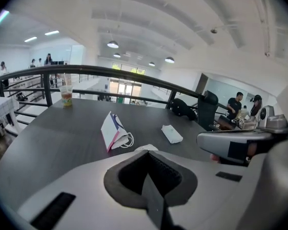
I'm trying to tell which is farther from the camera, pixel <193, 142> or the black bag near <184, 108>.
the black bag near <184, 108>

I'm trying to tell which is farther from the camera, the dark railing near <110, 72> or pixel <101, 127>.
the dark railing near <110, 72>

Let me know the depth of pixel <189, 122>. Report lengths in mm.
The camera is 612 mm from pixel <189, 122>.

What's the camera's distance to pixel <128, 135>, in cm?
Its depth is about 33 cm.

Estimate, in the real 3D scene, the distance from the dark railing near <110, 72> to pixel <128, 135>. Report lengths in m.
0.55 m

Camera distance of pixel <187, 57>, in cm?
Roughly 390 cm.

